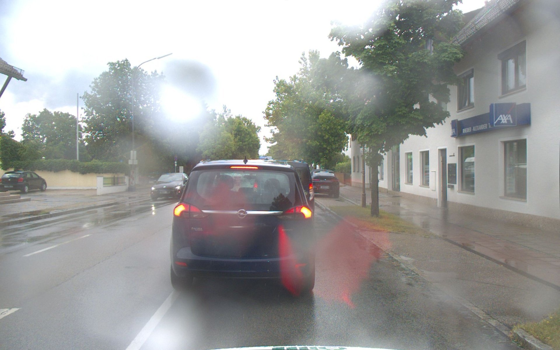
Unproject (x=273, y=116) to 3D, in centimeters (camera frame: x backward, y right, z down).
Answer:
(-3923, -92, -439)

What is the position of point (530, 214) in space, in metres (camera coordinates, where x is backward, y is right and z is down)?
(-12.52, 6.53, 1.08)

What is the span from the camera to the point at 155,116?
42748 millimetres

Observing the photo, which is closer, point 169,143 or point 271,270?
point 271,270

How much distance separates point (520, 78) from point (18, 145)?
36578 millimetres

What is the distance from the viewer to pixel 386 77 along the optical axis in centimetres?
1285

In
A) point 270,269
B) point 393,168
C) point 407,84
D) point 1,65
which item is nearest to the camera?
point 270,269

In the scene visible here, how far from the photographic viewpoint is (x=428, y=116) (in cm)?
1402

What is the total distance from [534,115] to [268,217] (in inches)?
388

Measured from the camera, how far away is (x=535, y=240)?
33.5 feet

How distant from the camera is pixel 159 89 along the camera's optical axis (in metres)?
42.8

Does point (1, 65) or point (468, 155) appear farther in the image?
point (1, 65)

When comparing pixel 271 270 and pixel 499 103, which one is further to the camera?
pixel 499 103

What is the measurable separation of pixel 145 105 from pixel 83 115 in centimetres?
549

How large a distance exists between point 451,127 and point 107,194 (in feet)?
73.9

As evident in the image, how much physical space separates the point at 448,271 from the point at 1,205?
2028cm

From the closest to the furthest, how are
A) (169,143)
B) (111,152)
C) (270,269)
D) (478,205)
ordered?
(270,269)
(478,205)
(111,152)
(169,143)

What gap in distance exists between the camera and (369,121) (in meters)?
13.6

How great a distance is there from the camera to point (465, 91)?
17695 mm

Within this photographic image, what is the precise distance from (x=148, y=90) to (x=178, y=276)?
39372 mm

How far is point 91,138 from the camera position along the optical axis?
39758mm

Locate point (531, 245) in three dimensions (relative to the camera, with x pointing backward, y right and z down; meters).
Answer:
(-9.58, 5.02, 1.42)

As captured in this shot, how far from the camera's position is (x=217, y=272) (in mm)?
5212
